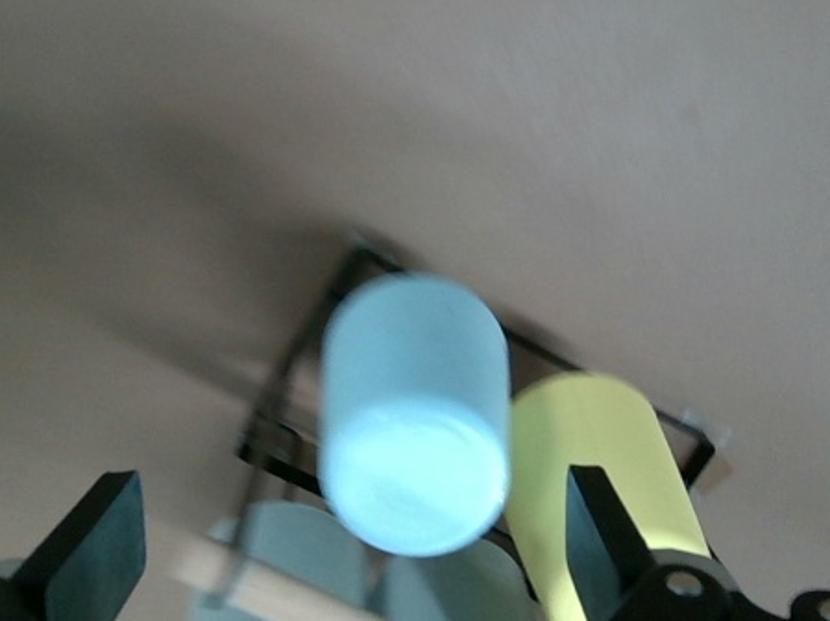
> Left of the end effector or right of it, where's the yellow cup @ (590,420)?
Right
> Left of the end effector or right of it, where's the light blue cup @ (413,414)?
Right
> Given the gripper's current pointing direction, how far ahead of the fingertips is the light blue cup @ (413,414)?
57 millimetres
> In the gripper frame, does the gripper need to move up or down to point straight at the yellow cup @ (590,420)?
Down
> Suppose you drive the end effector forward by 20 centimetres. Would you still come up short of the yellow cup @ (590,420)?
No
